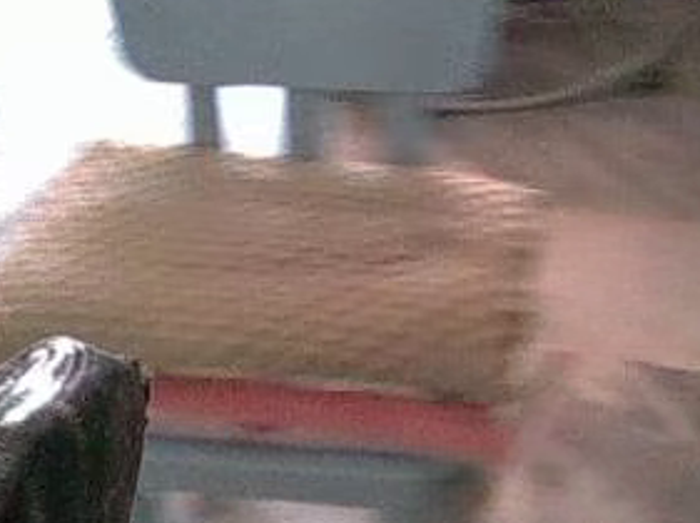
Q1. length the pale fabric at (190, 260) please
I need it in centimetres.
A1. 43

